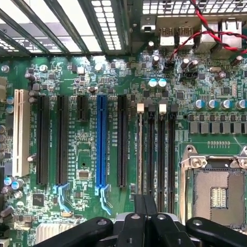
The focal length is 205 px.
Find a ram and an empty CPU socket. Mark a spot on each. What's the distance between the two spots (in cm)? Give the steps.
Ram: at (140, 148), depth ≈ 20.4 cm
Empty CPU socket: at (218, 190), depth ≈ 20.1 cm
Gap across the image ≈ 8.7 cm
Depth gap = 20.4 - 20.1 = 0.3 cm
Total distance = sqrt(gap across the image^2 + depth gap^2) = sqrt(8.7^2 + 0.3^2) = 8.7 cm
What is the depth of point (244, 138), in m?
0.202
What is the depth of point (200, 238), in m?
0.092
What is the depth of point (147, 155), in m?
0.205
